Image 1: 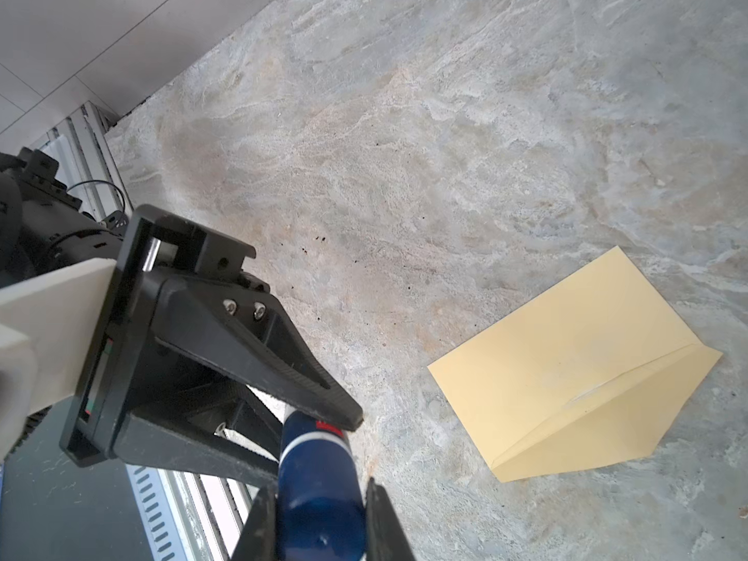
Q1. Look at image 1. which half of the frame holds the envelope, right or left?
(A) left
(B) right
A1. (B) right

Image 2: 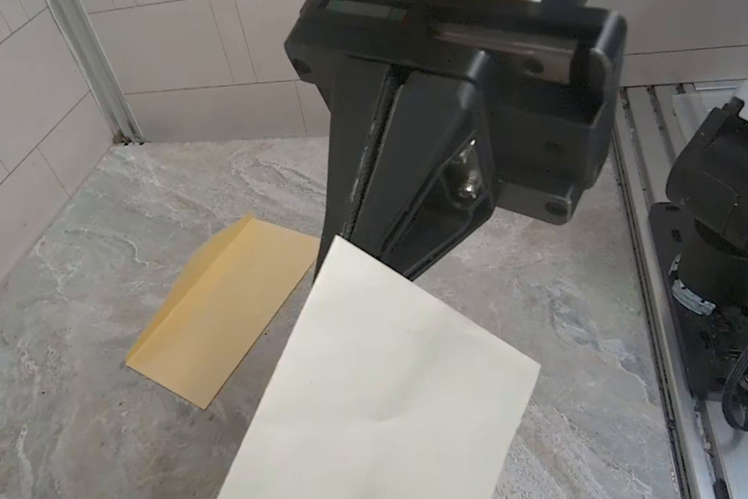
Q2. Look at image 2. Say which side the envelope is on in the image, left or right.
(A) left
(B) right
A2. (A) left

